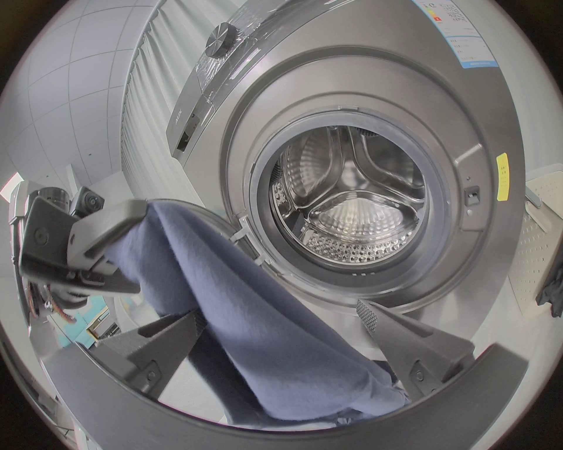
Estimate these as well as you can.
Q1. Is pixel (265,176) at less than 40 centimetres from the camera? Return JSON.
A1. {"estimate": true}

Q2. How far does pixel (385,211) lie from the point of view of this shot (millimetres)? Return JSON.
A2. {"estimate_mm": 428}

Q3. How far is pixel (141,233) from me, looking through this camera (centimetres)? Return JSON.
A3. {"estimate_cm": 5.7}

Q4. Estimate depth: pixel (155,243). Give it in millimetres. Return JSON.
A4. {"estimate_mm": 61}

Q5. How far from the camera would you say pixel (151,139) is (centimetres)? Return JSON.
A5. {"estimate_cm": 122.9}

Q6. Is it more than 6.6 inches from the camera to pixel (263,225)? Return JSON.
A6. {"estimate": true}

